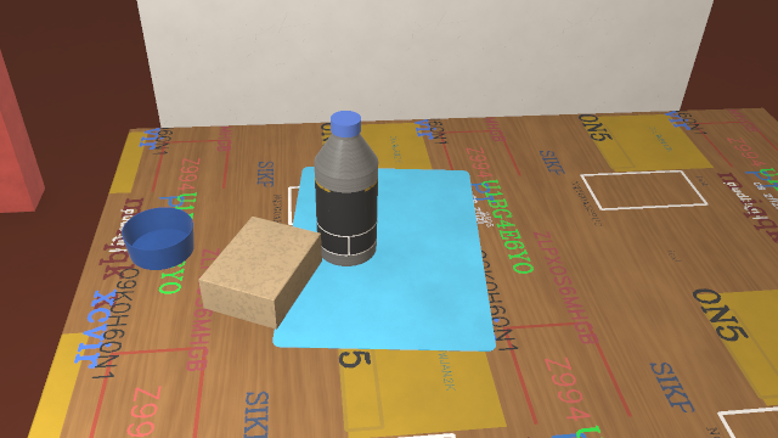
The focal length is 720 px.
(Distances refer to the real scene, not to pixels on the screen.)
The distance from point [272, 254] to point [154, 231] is 170 millimeters.
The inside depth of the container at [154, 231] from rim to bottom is 28 millimeters.
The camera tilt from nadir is 52°.
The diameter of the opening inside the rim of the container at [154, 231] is 72 millimeters.
